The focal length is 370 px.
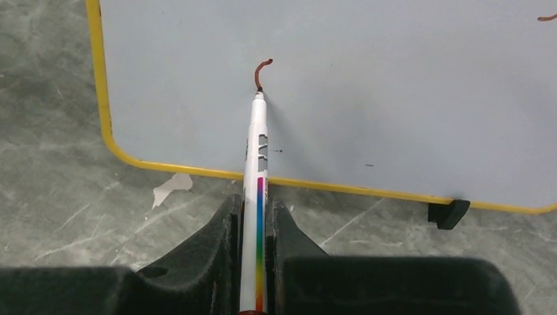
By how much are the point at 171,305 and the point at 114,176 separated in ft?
0.77

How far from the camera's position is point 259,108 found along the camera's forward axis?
7.39 inches

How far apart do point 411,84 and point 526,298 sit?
24.2 cm

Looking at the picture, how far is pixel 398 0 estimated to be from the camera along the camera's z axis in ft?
0.58

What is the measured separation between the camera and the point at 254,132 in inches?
6.73

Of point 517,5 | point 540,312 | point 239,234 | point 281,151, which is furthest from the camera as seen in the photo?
point 540,312

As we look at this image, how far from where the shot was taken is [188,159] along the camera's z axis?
24.0 cm

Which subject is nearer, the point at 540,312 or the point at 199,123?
the point at 199,123

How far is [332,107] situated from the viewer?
0.715ft

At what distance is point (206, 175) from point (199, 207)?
0.93 inches

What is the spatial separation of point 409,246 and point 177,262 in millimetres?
257

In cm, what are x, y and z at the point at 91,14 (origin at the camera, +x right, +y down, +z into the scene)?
(-9.1, -7.0, 17.6)

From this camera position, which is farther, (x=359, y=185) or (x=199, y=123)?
(x=359, y=185)

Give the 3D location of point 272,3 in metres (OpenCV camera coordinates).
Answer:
(-0.003, -0.074, 0.176)

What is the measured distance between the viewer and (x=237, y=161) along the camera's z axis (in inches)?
9.59

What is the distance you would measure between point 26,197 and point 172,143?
11.1 centimetres

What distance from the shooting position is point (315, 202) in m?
0.29

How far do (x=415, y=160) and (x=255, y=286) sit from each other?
17.5 cm

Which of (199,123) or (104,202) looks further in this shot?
(104,202)

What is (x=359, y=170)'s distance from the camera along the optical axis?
25.4 centimetres

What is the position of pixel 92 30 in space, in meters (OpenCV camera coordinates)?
(-0.093, -0.063, 0.180)

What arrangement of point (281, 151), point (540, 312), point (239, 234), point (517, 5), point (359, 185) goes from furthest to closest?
point (540, 312)
point (359, 185)
point (281, 151)
point (517, 5)
point (239, 234)

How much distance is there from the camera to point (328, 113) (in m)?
0.22
